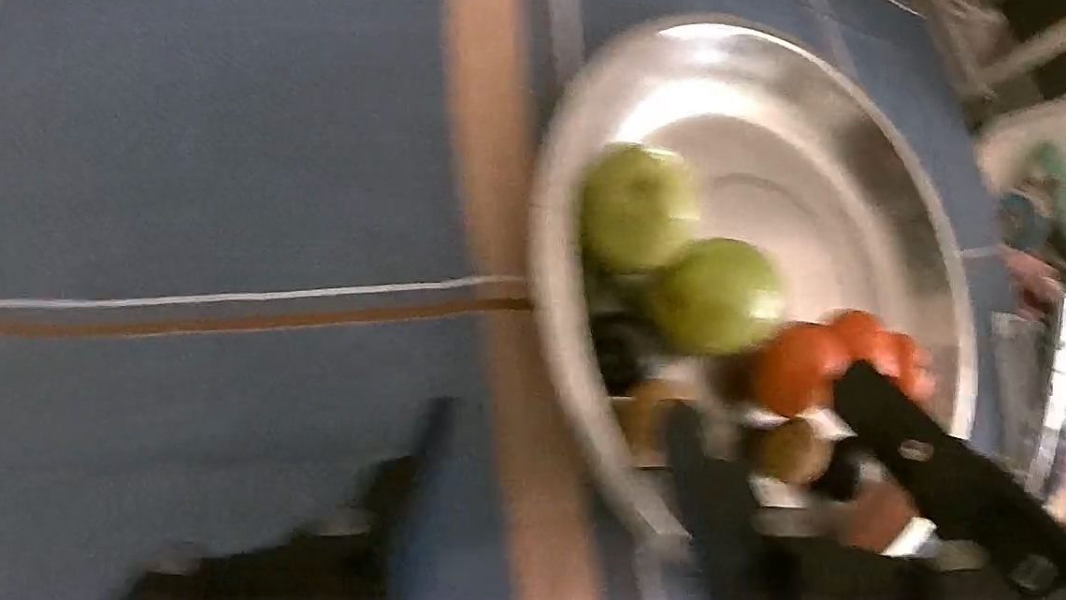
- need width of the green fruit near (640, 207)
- Roughly 3.5 centimetres.
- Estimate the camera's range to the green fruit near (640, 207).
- Somewhere near 15.3 centimetres.
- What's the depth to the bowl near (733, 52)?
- Around 22.2 centimetres.
